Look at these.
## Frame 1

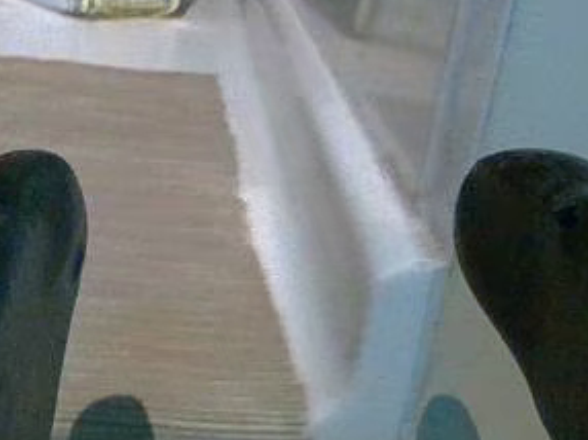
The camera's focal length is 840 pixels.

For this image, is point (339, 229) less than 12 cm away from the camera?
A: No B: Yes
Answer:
A
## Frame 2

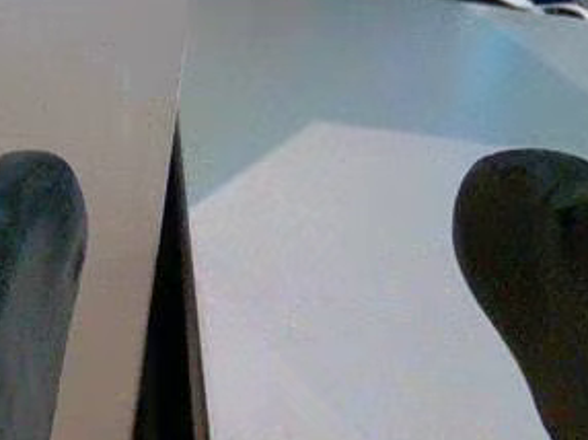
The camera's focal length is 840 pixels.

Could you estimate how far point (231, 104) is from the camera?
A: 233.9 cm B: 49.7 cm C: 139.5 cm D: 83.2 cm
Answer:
B
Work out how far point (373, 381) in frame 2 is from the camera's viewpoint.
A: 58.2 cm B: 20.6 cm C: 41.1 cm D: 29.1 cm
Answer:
D
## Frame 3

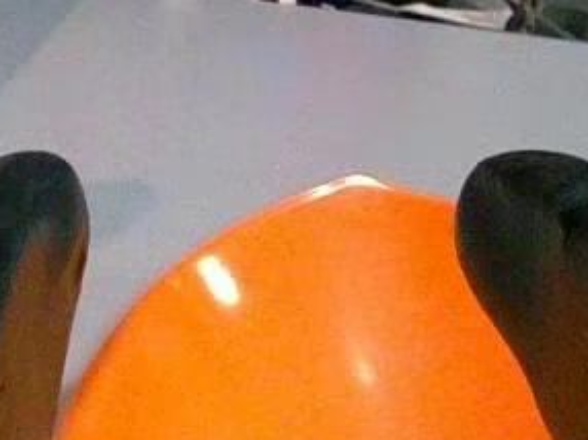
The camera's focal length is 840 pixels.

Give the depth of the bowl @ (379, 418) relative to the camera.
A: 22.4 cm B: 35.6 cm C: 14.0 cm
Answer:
A
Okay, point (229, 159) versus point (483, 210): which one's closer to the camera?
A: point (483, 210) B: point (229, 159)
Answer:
A
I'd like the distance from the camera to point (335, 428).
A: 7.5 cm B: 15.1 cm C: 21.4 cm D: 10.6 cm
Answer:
C
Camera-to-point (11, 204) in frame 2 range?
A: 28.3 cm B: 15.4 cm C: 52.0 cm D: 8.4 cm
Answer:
D
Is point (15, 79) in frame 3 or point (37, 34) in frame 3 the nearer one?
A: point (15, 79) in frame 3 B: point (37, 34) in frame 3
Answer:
A
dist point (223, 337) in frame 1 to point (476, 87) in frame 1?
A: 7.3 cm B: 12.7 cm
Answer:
A
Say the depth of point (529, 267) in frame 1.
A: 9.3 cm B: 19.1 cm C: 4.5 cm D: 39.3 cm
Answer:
A
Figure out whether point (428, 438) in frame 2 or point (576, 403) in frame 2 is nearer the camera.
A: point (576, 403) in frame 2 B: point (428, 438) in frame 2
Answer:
A
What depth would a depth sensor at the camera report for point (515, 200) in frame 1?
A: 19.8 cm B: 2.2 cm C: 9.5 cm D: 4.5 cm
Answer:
C
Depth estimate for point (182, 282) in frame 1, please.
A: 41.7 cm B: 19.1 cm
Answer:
B
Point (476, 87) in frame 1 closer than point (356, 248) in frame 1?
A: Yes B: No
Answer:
A
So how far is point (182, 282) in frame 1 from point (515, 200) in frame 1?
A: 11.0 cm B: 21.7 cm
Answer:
A
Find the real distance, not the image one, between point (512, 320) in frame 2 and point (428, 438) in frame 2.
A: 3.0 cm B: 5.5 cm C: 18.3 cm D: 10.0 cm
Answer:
C
